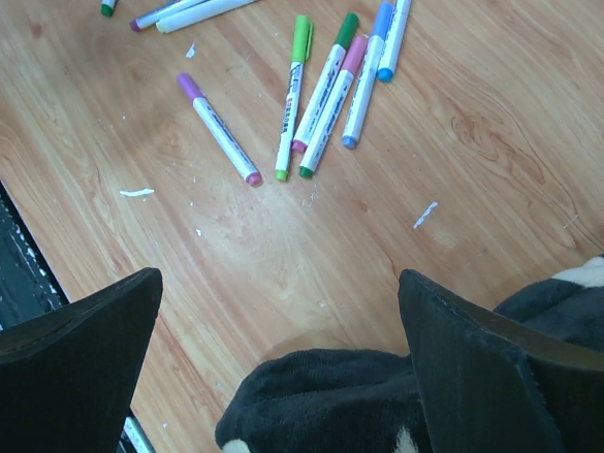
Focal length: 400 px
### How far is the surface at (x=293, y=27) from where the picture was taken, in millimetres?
349 millimetres

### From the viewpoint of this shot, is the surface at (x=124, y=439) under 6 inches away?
no

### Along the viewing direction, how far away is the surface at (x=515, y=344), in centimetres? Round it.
8 centimetres

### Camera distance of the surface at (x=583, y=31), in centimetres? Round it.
31 centimetres

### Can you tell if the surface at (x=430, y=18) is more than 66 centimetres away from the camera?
no

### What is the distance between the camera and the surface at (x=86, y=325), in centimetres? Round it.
10 centimetres

